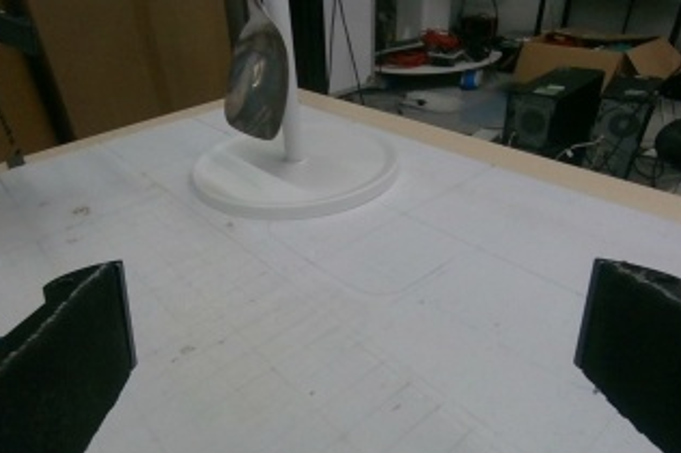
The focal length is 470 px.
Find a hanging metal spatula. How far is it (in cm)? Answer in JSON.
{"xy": [259, 72], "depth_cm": 38.1}
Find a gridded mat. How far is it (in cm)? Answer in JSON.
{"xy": [311, 357], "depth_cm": 26.7}
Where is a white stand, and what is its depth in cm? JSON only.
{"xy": [300, 175], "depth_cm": 44.3}
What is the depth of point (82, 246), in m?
0.39
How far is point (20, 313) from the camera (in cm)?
32.2
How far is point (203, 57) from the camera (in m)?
2.24
